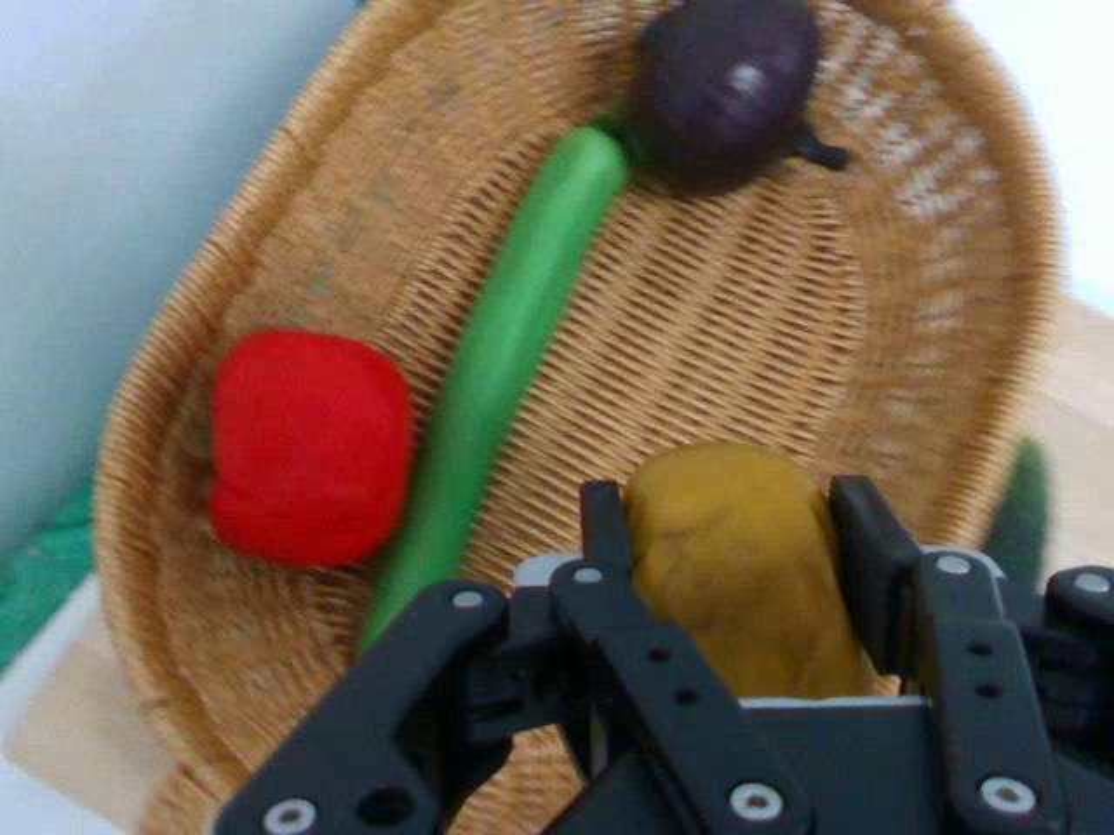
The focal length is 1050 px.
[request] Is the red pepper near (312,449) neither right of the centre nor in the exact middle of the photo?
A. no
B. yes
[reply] B
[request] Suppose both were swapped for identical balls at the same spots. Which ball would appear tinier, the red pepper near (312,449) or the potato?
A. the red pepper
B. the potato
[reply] A
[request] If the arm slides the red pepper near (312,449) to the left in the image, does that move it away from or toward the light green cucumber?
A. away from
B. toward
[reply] A
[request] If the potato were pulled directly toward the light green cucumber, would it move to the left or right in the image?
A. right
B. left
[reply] B
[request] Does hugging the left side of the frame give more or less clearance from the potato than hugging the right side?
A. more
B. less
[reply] A
